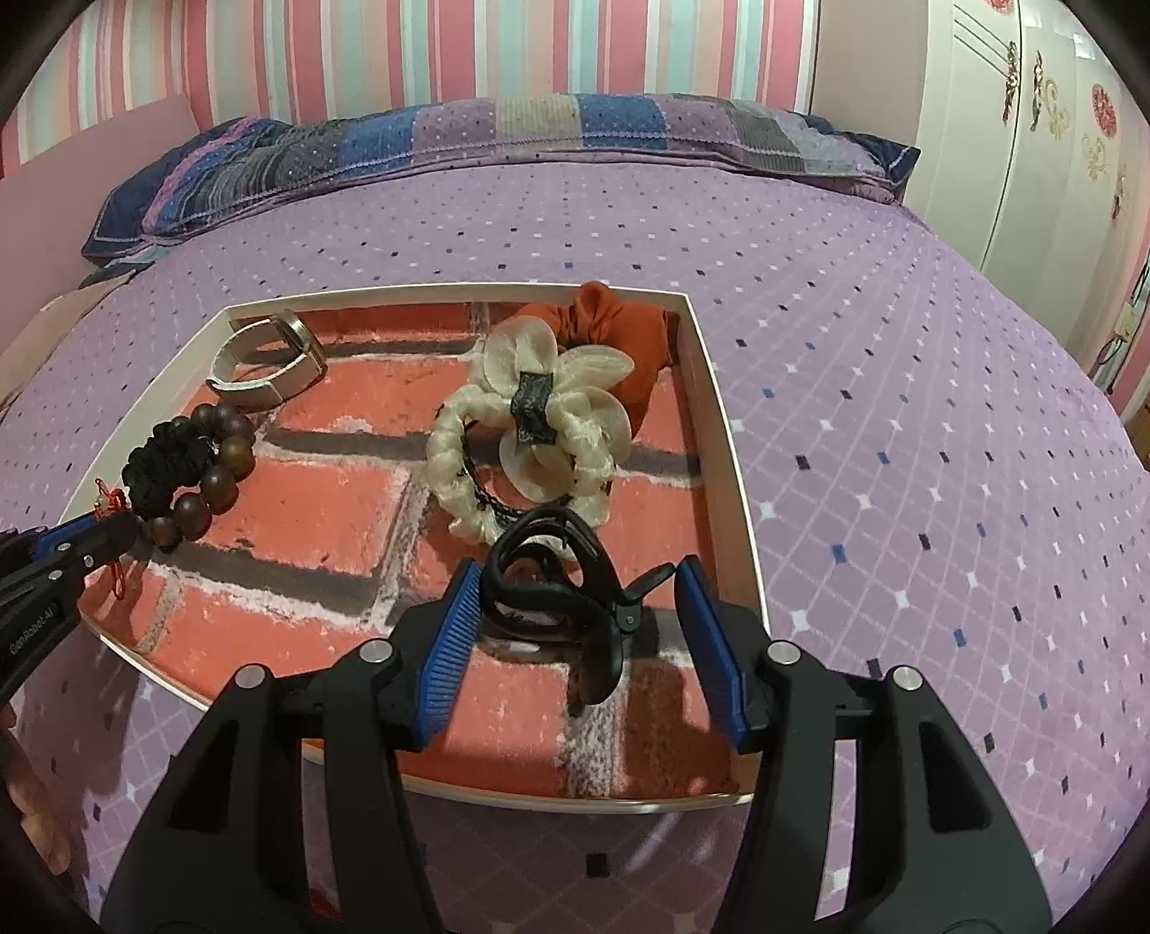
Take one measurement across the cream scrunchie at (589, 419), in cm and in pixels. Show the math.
Physical size ≈ 6.3 cm
Edge pixels: (440, 410), (614, 465)
Size in the image = √((614 − 440)² + (465 − 410)²) = 182 px
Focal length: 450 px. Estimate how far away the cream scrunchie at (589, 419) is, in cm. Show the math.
Depth = focal length × physical size ÷ size in the image = 450 × 6.3 ÷ 182 = 15.6 cm
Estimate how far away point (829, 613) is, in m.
0.14
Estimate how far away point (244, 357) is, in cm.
23.0
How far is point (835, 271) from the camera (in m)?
0.36
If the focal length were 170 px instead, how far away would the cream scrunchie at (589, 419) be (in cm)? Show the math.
Depth = focal length × physical size ÷ size in the image = 170 × 6.3 ÷ 182 = 5.9 cm
